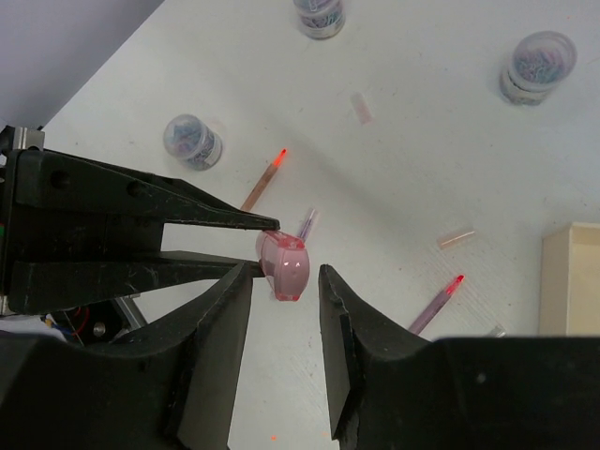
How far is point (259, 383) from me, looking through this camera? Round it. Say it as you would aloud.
Forty-four centimetres.
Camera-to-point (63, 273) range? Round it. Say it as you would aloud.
Sixteen centimetres.
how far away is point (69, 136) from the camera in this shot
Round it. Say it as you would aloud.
Fifty-nine centimetres.
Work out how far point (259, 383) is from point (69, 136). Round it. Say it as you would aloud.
Forty-nine centimetres.
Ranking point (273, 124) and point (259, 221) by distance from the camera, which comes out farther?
Point (273, 124).
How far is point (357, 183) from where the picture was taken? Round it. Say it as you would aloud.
Forty-five centimetres.
